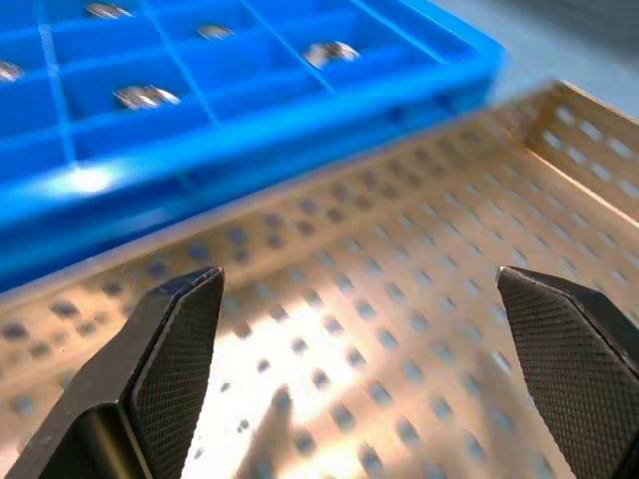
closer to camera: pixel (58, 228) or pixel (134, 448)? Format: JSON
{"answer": "pixel (134, 448)"}
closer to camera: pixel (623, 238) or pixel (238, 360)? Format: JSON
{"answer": "pixel (238, 360)"}
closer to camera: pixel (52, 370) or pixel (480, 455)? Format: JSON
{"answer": "pixel (480, 455)"}
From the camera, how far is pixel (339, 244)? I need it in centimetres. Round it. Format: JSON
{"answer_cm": 17}
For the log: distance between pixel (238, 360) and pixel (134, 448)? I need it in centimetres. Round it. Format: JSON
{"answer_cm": 8}
